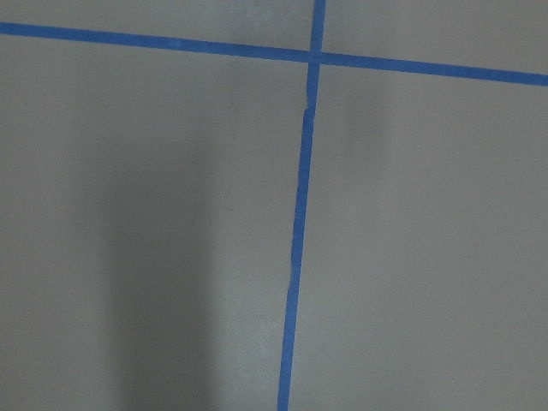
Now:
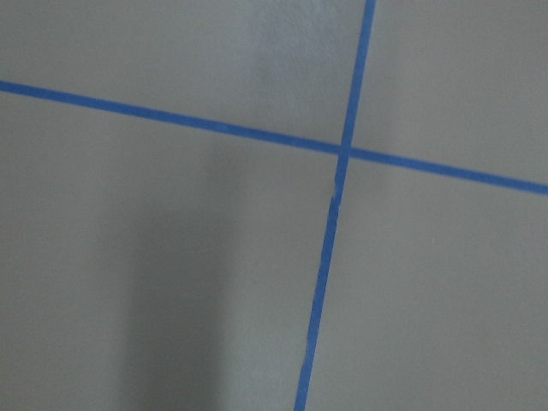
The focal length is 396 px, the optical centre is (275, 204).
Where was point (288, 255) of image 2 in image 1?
[264, 177]
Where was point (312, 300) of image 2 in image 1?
[293, 222]
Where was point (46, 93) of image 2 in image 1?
out of view
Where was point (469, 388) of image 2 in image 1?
[464, 296]
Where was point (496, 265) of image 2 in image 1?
[487, 167]
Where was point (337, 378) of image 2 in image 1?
[326, 298]
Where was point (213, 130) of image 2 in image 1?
[167, 48]
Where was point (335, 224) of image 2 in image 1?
[310, 139]
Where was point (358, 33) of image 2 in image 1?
out of view
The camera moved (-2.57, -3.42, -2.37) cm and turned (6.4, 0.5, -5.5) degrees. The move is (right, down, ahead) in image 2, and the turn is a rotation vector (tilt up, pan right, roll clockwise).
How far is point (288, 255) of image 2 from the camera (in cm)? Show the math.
Match in image 1: (264, 177)
Lens distortion: small
Without the rotation = (264, 177) rotated by (-6.4, -0.5, 5.5) degrees = (261, 220)
Parallax in y = 220 - 255 = -35 px
Pixels from centre = 220 - 204 = 16 px
Depth = (focal length × move down - pixels from centre × move ahead) / parallax = (396 × (-3.42) - 16 × (-2.37)) / (-35) = (-1354.32 - (-37.92)) / (-35) = -1316.4 / (-35) = 37.6 cm
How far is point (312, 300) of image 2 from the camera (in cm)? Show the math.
Match in image 1: (293, 222)
Lens distortion: small
Without the rotation = (293, 222) rotated by (-6.4, -0.5, 5.5) degrees = (286, 268)
Parallax in y = 268 - 300 = -32 px
Pixels from centre = 268 - 204 = 64 px
Depth = (focal length × move down - pixels from centre × move ahead) / parallax = (396 × (-3.42) - 64 × (-2.37)) / (-32) = (-1354.32 - (-151.68)) / (-32) = -1202.64 / (-32) = 37.6 cm
